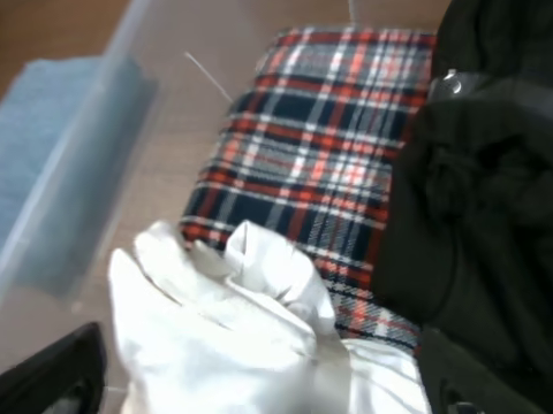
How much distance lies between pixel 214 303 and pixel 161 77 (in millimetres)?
129

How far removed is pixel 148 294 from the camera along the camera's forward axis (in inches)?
6.16

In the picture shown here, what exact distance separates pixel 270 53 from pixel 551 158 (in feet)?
0.586

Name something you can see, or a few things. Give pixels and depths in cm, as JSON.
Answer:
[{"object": "plaid garment", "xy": [322, 137], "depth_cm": 21.7}, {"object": "white garment", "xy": [240, 311], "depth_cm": 15.8}]

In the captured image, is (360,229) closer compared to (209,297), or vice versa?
(209,297)

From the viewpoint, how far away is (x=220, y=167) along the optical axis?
222 mm

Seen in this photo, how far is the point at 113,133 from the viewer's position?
0.604 feet

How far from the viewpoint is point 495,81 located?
166mm

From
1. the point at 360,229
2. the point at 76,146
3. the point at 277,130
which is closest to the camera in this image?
the point at 76,146

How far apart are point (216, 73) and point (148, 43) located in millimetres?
58

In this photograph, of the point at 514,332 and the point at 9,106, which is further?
the point at 9,106

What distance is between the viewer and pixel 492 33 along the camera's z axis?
0.172m

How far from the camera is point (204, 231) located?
20.8 centimetres

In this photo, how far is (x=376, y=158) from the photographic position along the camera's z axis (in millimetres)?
208

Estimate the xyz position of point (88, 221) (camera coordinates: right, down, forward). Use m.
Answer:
(-0.092, 0.007, 0.180)

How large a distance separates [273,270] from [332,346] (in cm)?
4.3

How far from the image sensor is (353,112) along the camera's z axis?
8.64 inches

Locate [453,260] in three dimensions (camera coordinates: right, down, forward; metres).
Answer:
(0.072, 0.022, 0.153)
